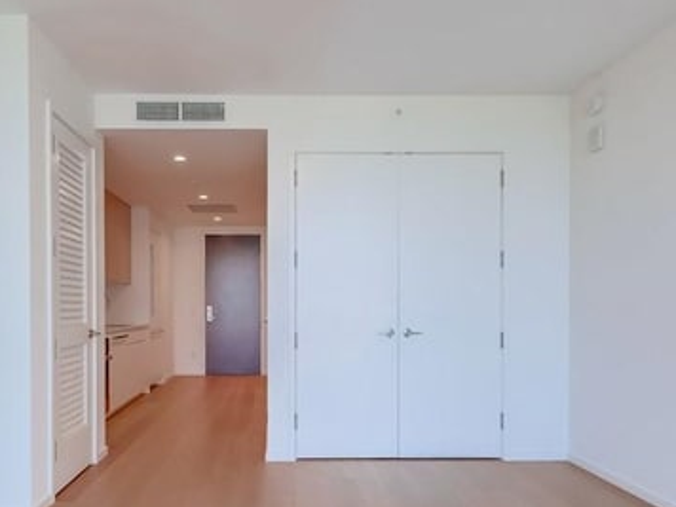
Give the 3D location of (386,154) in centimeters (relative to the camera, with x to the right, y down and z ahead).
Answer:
(32, -68, 391)

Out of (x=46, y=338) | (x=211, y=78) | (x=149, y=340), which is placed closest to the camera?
(x=46, y=338)

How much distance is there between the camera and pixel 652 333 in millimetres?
3091

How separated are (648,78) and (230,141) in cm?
265

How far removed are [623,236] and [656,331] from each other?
0.63 m

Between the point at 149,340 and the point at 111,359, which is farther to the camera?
the point at 149,340

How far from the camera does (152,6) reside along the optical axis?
262 cm

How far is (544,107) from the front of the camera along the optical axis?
4048 millimetres

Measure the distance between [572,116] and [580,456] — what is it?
2.37 metres

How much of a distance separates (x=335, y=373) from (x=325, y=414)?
1.02ft

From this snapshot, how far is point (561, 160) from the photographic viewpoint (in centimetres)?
404

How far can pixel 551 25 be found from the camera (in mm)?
3032

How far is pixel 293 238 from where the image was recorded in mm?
3799

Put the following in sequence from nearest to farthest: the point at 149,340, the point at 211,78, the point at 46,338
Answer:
1. the point at 46,338
2. the point at 211,78
3. the point at 149,340

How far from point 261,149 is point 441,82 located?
4.70 ft

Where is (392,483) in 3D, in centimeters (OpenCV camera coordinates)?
(33, 145, 321)

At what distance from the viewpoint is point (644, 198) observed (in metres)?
3.24

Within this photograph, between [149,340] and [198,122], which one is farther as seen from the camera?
[149,340]

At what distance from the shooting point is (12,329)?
2.51m

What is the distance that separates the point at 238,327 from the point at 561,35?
20.5 ft

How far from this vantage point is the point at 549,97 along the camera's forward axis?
13.3 ft

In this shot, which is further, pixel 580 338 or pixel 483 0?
pixel 580 338

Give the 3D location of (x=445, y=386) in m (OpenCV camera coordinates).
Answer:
(0.76, 0.97, 3.81)
